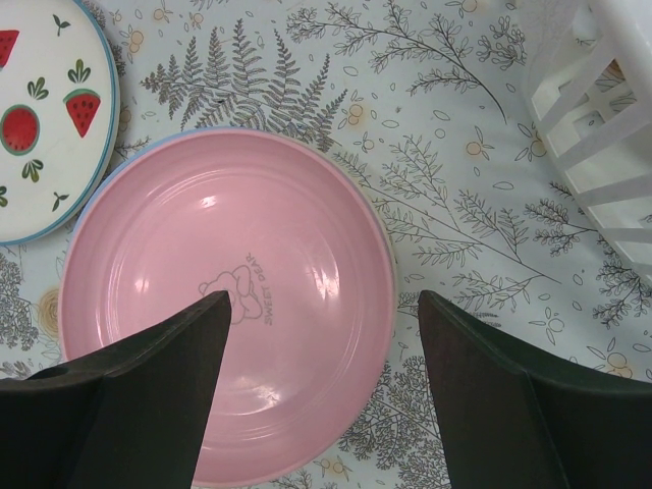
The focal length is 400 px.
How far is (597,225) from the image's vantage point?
0.207 meters

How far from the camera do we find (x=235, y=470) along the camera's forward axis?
21.8 centimetres

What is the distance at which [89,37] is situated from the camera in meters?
0.296

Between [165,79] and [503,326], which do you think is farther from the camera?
[165,79]

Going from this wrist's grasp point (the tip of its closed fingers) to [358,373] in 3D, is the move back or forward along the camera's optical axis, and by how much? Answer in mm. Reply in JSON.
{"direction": "forward", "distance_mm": 65}

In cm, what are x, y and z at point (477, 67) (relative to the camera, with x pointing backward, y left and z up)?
(-24.5, -9.3, 11.2)

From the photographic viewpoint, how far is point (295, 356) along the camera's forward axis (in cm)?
23.5

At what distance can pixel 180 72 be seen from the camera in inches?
11.49

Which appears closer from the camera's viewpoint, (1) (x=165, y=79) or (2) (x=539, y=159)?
(2) (x=539, y=159)

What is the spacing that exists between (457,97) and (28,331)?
371mm

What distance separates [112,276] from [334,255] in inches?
5.70

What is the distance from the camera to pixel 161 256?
0.255m

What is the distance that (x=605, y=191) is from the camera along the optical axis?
17.0 cm

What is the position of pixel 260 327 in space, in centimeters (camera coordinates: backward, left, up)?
(-24.1, 4.0, -4.7)

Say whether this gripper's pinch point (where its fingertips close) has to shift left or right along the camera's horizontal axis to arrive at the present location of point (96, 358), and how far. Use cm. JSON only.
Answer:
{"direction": "left", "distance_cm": 4.7}

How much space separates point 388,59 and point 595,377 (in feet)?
0.774

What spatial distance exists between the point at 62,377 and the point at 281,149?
0.181m

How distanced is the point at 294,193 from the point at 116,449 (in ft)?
0.600

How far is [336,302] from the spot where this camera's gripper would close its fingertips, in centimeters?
8.3

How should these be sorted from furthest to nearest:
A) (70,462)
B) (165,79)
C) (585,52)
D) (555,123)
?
(165,79)
(585,52)
(555,123)
(70,462)

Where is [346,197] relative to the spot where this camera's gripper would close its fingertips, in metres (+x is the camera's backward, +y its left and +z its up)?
(-0.071, -0.013, 0.048)

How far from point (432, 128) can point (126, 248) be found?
20.9 centimetres

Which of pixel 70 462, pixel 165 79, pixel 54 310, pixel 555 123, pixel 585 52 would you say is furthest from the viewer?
pixel 54 310

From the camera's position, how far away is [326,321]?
0.232 meters

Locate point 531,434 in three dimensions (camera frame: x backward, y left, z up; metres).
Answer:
(-0.068, -0.035, -0.032)

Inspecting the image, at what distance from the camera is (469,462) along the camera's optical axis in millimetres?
98

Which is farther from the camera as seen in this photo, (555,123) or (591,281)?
(591,281)
